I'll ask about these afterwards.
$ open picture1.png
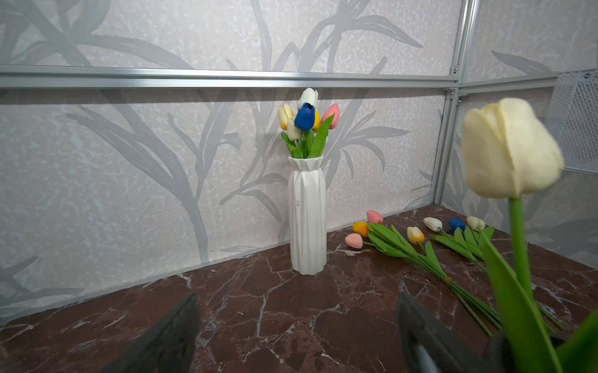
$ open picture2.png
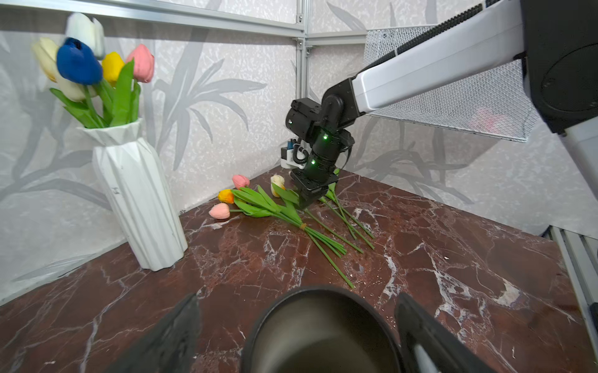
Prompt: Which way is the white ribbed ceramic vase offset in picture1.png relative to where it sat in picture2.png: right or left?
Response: right

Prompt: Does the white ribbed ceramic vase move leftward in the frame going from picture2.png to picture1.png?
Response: no

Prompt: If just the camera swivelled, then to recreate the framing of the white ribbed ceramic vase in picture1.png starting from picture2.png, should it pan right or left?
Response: left

